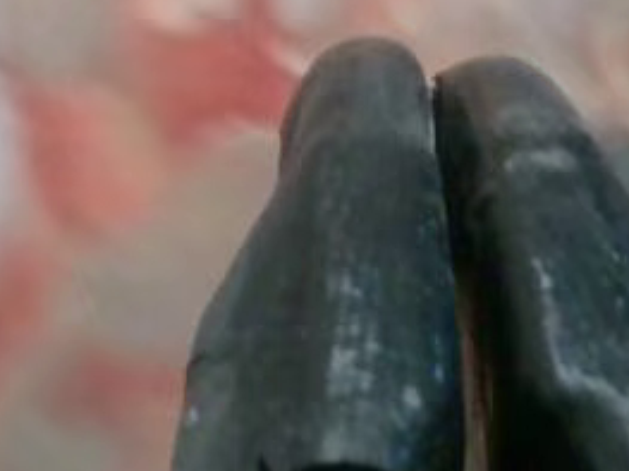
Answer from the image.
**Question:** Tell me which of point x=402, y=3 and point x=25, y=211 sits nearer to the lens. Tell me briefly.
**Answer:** point x=25, y=211

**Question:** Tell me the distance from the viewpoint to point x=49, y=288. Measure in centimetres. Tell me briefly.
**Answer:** 19.9cm from the camera.

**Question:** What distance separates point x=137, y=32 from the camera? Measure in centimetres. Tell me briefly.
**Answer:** 19.7cm, roughly.

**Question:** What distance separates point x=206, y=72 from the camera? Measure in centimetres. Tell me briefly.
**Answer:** About 21.4cm.

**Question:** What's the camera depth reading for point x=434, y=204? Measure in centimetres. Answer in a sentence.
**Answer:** I'd say 6.8cm.

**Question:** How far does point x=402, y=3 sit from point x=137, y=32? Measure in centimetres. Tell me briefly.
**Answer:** approx 8.9cm

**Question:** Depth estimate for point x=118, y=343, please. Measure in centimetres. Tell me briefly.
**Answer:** About 21.6cm.

